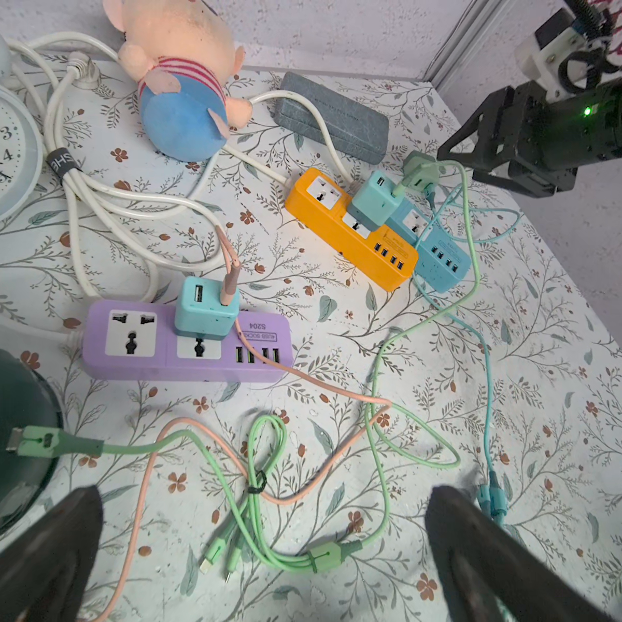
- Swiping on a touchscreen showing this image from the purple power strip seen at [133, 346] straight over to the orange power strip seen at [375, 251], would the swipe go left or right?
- Right
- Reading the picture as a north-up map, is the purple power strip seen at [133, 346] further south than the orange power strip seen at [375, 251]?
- Yes
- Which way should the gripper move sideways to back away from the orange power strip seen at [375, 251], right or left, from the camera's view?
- Left
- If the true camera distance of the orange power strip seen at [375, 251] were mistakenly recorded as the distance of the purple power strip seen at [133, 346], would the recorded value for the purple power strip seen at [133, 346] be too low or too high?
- Too high
